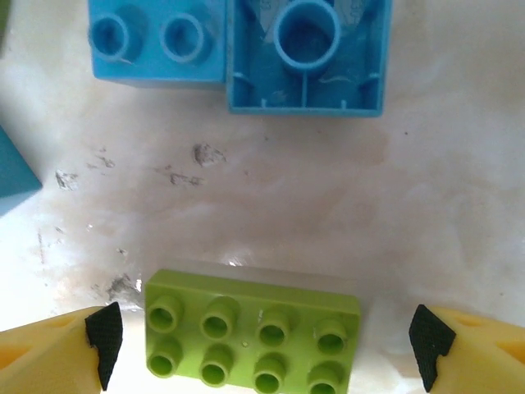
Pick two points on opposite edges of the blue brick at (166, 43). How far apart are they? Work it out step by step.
Real span ≈ 2.9 cm
Opposite edges: (90, 43), (225, 43)
Span in pixels = 225 - 90 = 135 px
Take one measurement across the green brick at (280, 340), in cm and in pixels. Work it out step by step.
Real span ≈ 6.3 cm
Opposite edges: (146, 322), (355, 351)
Span in pixels = sqrt((355 - 146)^2 + (351 - 322)^2) = 211 px
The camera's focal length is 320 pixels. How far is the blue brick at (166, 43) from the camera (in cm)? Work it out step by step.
Depth = focal length * real span / span in pixels = 320 * 2.9 / 135 = 6.9 cm
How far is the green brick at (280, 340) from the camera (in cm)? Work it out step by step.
Depth = focal length * real span / span in pixels = 320 * 6.3 / 211 = 9.6 cm
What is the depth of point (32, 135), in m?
0.099
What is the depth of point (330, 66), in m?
0.083
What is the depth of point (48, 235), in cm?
10.7
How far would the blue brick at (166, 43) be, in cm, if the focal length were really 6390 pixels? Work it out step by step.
Depth = focal length * real span / span in pixels = 6390 * 2.9 / 135 = 137.3 cm
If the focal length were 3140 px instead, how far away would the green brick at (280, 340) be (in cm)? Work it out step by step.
Depth = focal length * real span / span in pixels = 3140 * 6.3 / 211 = 93.8 cm
